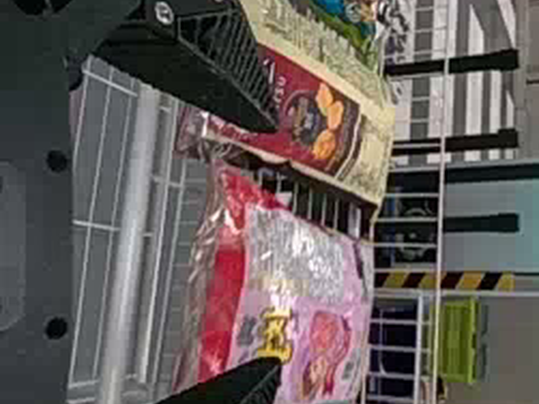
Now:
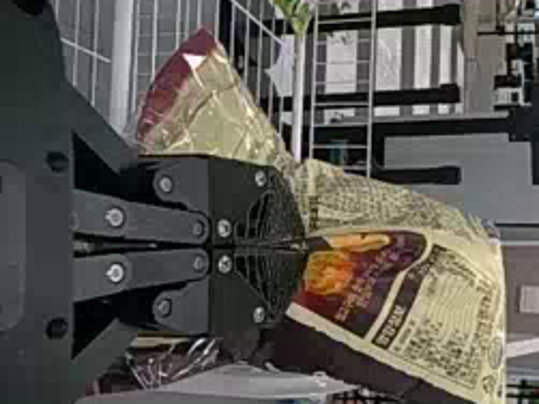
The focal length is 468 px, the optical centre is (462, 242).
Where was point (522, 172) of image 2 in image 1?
out of view
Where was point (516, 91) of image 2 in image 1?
out of view
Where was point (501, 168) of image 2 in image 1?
out of view
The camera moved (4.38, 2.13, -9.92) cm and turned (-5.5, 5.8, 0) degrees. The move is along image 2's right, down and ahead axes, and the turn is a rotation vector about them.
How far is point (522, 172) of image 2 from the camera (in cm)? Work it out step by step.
Match in image 1: out of view, so can't triangulate
Depth by eye ≈ 220.4 cm
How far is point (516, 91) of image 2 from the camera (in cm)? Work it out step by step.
Match in image 1: out of view, so can't triangulate
Depth by eye ≈ 882.0 cm
